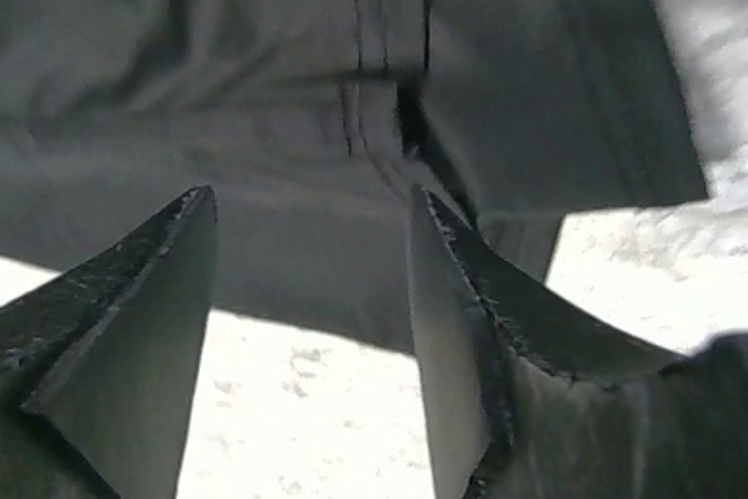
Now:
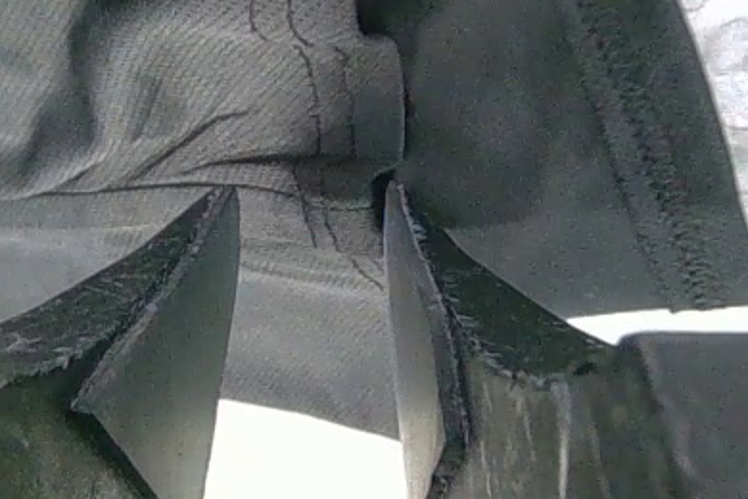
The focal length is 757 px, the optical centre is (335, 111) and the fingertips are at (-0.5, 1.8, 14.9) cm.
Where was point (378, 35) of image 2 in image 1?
out of view
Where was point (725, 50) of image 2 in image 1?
out of view
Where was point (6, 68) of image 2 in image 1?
[120, 3]
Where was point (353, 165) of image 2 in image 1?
[385, 81]
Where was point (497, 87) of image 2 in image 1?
[498, 15]
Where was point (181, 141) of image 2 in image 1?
[251, 63]
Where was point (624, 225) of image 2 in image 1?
[596, 130]
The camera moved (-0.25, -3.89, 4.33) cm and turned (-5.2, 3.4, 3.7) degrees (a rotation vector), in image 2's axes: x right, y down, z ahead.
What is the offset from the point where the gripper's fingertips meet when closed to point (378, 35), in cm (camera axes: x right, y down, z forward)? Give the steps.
Same point in image 1: out of view, so can't triangulate
Depth by eye ≈ 14.5 cm
Right of the camera = (x − centre x) × depth ÷ focal length = (378 − 335) × 14.5 ÷ 757 = 0.8 cm
Down from the camera = (y − centre y) × depth ÷ focal length = (35 − 111) × 14.5 ÷ 757 = -1.5 cm
Offset = (right, down, depth) − fingertips = (0.8, -1.5, 14.5) − (-0.5, 1.8, 14.9) = (1.3, -3.3, -0.4) cm
Would closing now pinch that exact spot? no
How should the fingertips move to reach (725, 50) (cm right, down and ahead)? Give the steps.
Same point in image 1: out of view, so can't triangulate
Depth by eye ≈ 13.4 cm
Right of the camera = (x − centre x) × depth ÷ focal length = (725 − 335) × 13.4 ÷ 757 = 6.9 cm
Down from the camera = (y − centre y) × depth ÷ focal length = (50 − 111) × 13.4 ÷ 757 = -1.1 cm
Offset = (right, down, depth) − fingertips = (6.9, -1.1, 13.4) − (-0.5, 1.8, 14.9) = (7.4, -2.9, -1.5) cm
Would closing now pinch that exact spot? no
